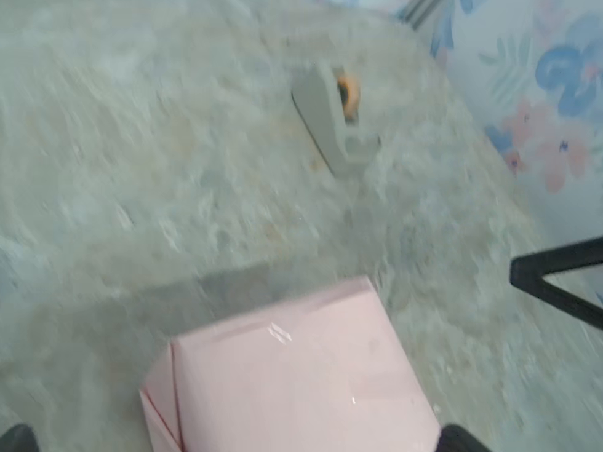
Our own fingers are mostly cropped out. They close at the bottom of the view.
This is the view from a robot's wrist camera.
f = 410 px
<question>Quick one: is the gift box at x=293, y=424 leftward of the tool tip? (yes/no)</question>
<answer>No.</answer>
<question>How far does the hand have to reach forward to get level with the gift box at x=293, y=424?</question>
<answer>Approximately 3.0 in.</answer>
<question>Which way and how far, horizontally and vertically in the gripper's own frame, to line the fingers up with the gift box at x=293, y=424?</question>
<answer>1.1 in to the right, then 3.6 in down.</answer>
